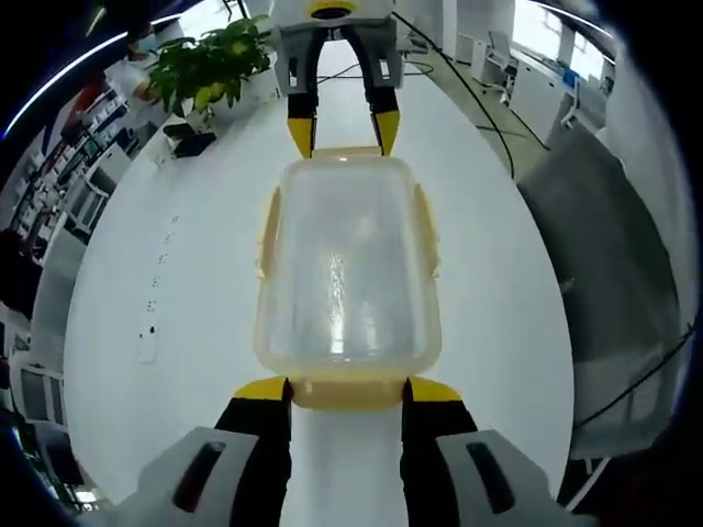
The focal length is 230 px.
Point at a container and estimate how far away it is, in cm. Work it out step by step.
Position in the image: (347, 313)
Opposite edges: (258, 267), (436, 267)
Size in pixels = 436 - 258 = 178 px
Physical size ≈ 10.7 cm
Distance = focal length * physical size / size in pixels = 230 * 10.7 / 178 = 13.8 cm
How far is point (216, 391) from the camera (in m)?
0.213
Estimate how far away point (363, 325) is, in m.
0.126
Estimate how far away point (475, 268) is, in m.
0.244
